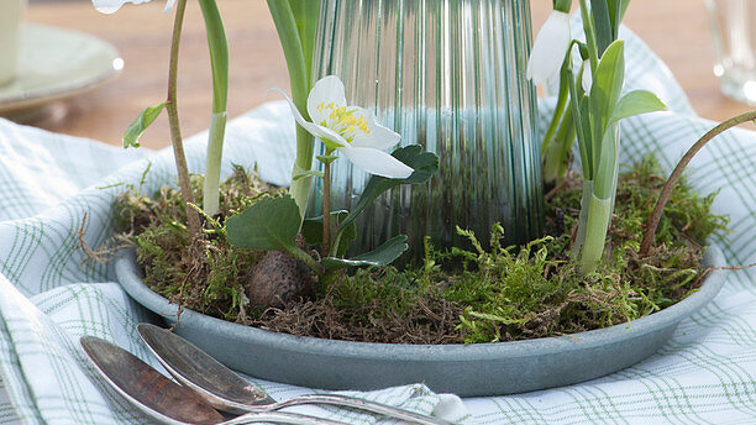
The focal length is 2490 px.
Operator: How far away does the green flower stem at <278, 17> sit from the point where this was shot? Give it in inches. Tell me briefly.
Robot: Approximately 36.9 inches.
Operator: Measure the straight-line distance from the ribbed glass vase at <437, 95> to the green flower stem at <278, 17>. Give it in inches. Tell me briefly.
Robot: Somewhere around 3.0 inches.
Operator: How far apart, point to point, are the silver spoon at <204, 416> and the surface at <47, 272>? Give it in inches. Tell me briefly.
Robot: roughly 5.2 inches
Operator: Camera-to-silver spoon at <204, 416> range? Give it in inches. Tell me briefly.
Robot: Roughly 36.0 inches.
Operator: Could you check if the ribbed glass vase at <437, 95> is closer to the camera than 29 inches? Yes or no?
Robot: No.
